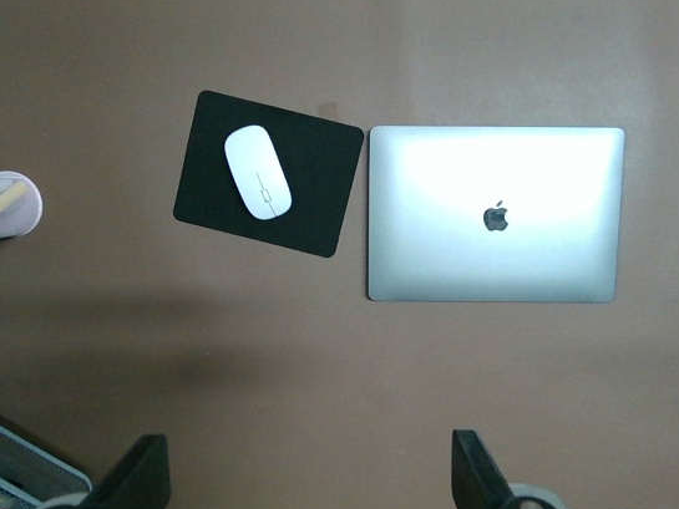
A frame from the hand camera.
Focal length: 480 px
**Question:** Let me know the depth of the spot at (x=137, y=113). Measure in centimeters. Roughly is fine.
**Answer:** 59 centimeters

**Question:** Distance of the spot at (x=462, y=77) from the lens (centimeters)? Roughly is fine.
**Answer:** 57 centimeters

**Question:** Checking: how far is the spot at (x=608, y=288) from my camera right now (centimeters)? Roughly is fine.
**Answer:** 59 centimeters

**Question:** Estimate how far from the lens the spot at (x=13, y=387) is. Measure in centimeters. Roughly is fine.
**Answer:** 63 centimeters

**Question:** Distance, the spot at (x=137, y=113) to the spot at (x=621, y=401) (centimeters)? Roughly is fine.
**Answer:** 70 centimeters

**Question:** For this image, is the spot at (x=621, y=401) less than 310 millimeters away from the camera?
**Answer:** nope

